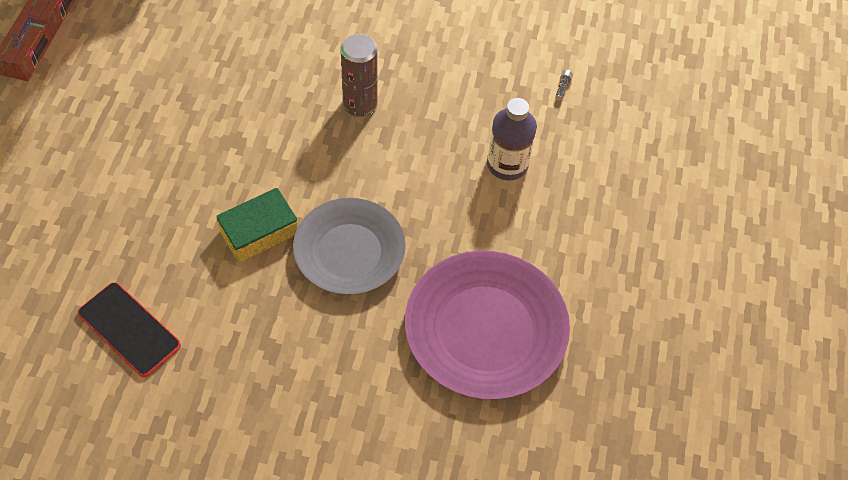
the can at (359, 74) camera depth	1.5 metres
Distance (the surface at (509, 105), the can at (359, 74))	0.2 metres
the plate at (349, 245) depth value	1.5 metres
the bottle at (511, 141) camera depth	1.5 metres
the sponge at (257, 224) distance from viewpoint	1.5 metres
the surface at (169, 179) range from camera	1.5 metres
